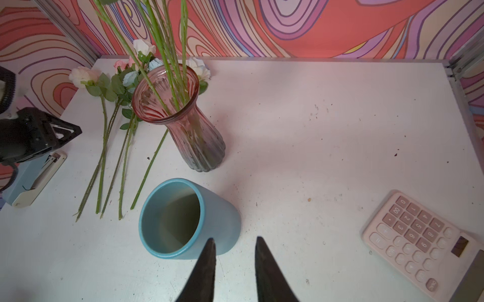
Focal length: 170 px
I need to line up with the calculator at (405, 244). How far sideways? A rough figure will do. Say it as you would aloud.
right twenty-nine centimetres
From the tips of the fingers, how far forward along the approach axis is the calculator? A rough figure will do. Say it as you would aloud.
thirteen centimetres
